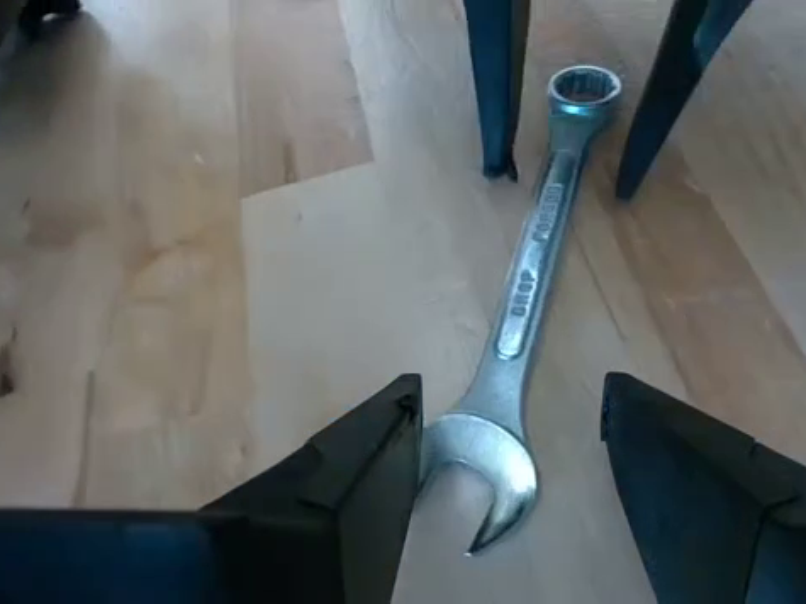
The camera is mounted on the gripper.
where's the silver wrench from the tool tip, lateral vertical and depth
Estimate: 9 mm to the left, 16 mm down and 10 mm forward.

